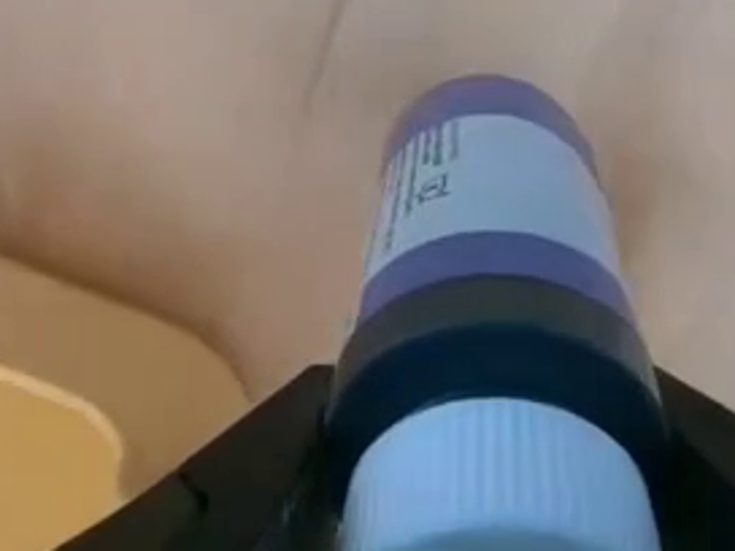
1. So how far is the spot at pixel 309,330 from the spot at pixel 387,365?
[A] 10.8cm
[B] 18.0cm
A
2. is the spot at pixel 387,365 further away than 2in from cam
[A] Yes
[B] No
A
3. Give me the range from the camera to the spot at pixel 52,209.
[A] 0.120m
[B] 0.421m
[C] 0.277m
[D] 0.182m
D
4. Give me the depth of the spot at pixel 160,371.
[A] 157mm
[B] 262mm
A
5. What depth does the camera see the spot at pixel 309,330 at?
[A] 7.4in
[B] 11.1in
A
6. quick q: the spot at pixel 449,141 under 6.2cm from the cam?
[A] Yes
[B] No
B
